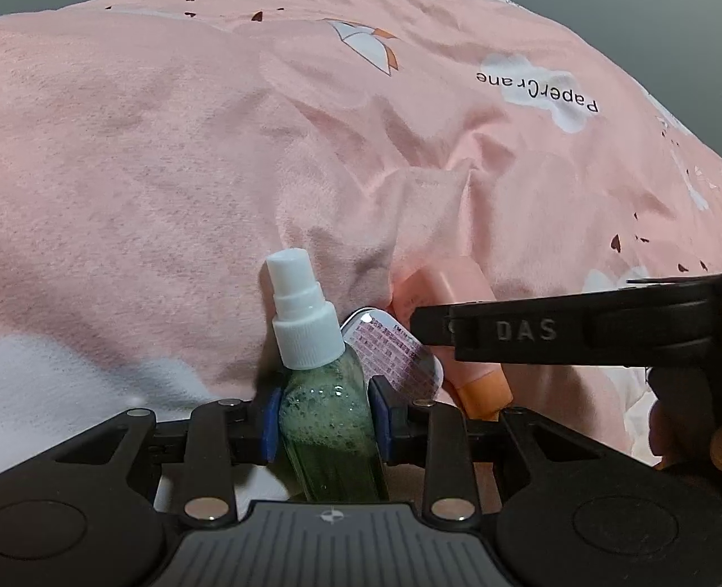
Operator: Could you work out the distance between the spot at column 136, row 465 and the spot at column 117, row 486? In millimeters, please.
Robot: 12
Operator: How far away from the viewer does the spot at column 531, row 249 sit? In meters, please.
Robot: 0.251
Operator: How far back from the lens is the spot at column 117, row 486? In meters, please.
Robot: 0.058
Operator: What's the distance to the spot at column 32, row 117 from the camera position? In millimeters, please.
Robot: 82
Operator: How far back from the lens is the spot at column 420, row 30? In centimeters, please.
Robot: 46.4
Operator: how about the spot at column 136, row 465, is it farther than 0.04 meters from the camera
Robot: Yes.
